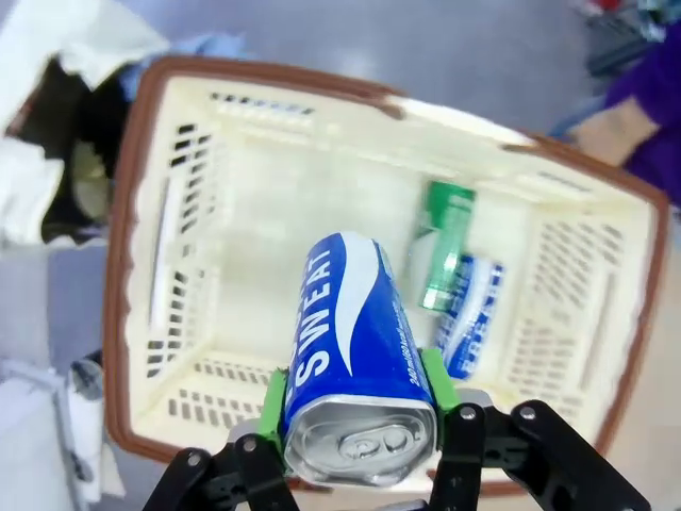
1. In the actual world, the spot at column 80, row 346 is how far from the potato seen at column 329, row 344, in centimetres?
Not found
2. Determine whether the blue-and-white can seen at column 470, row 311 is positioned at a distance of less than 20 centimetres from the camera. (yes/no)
No
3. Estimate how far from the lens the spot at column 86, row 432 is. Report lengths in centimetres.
124.3
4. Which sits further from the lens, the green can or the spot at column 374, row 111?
green can
